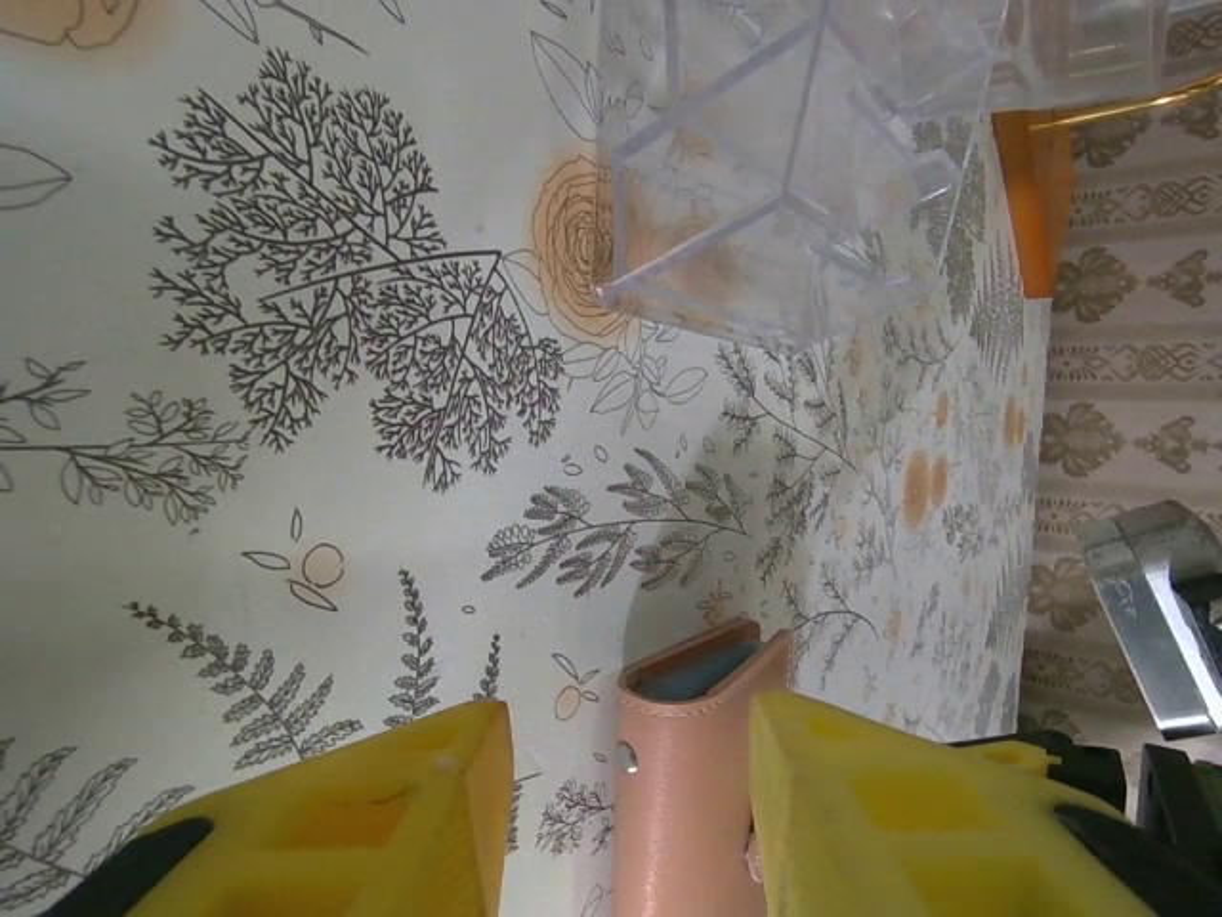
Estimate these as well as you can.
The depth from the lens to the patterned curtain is 65cm.
